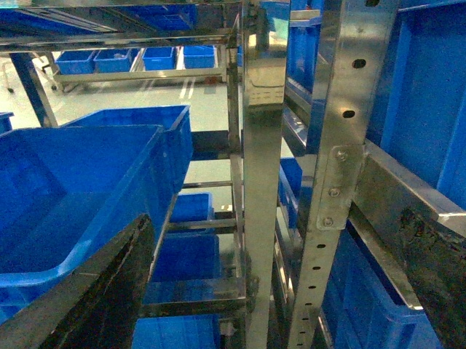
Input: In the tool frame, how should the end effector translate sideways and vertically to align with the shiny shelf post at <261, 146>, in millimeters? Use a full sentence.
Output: The sideways and vertical offset from the gripper's axis to the shiny shelf post at <261, 146> is 11 mm to the right and 41 mm down.
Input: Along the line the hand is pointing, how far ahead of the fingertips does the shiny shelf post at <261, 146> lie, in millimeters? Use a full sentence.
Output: The approach depth from the fingertips to the shiny shelf post at <261, 146> is about 183 mm.
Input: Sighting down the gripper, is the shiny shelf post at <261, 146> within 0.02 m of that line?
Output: no
